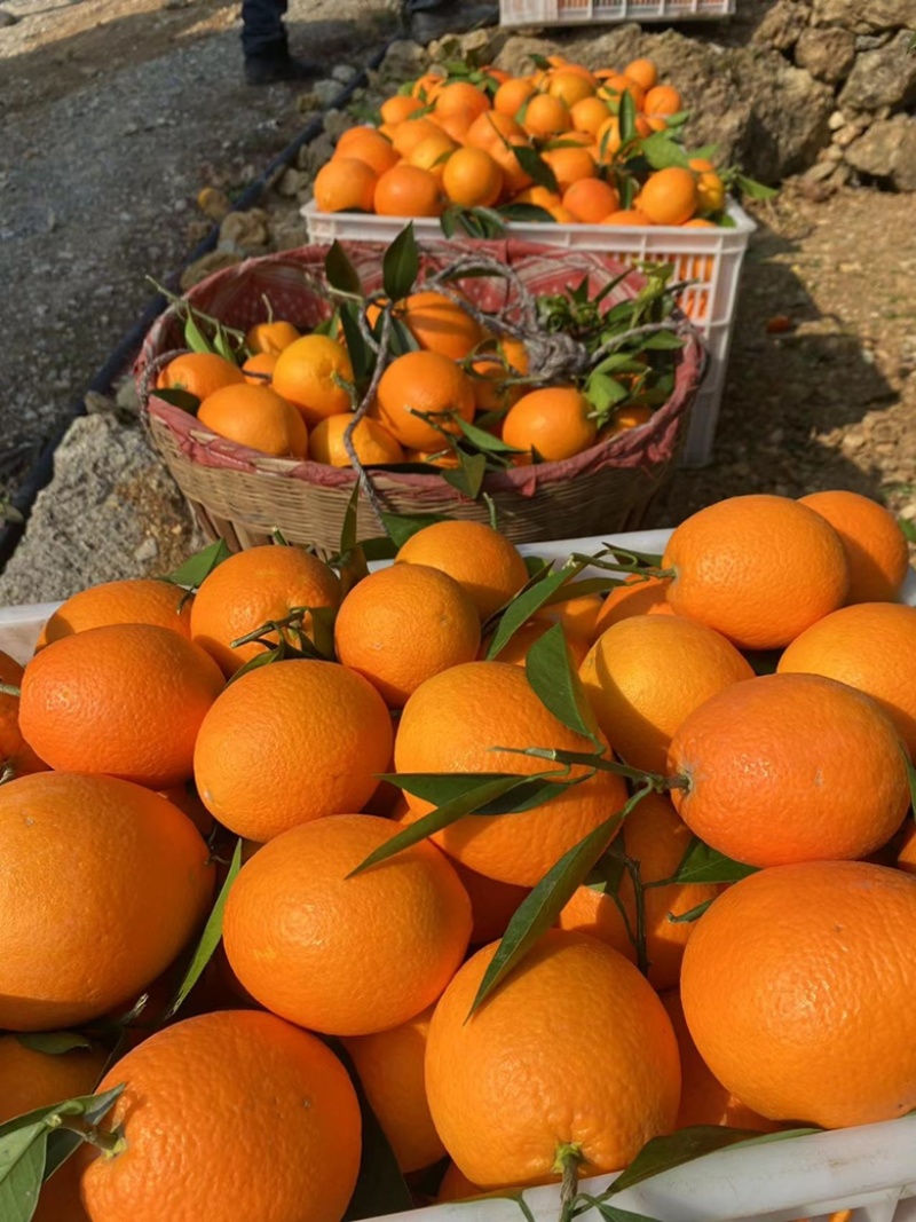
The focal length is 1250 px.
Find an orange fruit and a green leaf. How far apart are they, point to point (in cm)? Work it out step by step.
Orange fruit: pixel (544, 1073), depth: about 42.9 cm
Green leaf: pixel (549, 901), depth: about 44.8 cm
Offset across the image: about 5.4 cm
Depth offset = 44.8 - 42.9 = 1.9 cm
Straight-line distance = sqrt(offset across the image^2 + depth offset^2) = sqrt(5.4^2 + 1.9^2) = 5.7 cm
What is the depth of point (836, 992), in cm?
42.6
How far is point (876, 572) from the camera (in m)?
0.574
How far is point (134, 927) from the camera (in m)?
0.471
